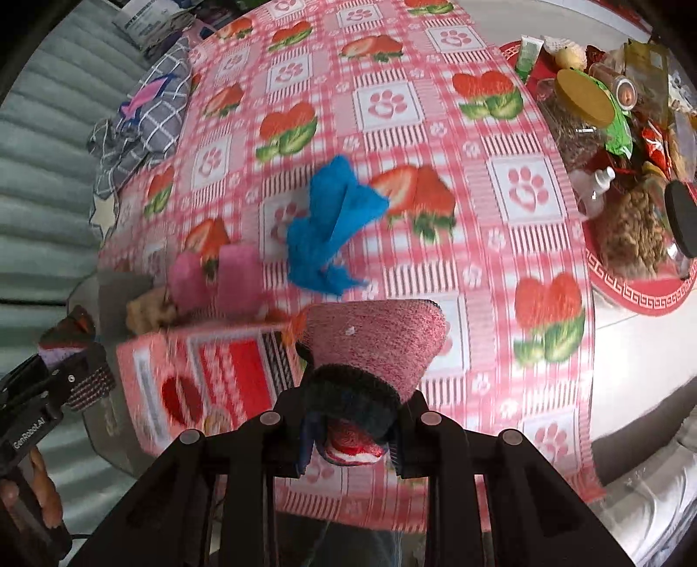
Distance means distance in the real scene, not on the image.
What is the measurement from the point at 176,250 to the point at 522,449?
0.398 m

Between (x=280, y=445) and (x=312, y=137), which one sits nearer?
(x=280, y=445)

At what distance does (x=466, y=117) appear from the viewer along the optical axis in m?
0.213

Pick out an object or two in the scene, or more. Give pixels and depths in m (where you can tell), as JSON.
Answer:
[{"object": "pink printed box", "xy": [209, 379], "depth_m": 0.135}, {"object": "dark cuff", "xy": [353, 392], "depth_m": 0.075}, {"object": "cluttered red table", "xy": [632, 174]}, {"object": "blue sock", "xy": [331, 231], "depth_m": 0.215}]

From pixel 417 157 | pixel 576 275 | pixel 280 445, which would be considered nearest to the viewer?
pixel 280 445

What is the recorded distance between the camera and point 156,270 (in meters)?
0.320

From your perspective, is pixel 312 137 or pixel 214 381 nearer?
pixel 214 381

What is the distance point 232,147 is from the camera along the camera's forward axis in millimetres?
293

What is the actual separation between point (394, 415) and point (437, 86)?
12.68 inches

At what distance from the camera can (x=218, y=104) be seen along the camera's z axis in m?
0.314

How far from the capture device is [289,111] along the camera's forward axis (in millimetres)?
274

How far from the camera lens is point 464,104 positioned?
8.40 inches

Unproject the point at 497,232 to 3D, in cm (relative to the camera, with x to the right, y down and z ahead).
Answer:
(12.7, -5.5, 20.2)

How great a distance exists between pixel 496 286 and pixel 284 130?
28.8 cm

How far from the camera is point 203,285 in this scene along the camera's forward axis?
0.287 m

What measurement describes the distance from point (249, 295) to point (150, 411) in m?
0.171

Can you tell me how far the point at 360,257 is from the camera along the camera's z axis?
243mm

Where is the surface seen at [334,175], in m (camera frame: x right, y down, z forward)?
(-0.015, -0.110, 0.228)
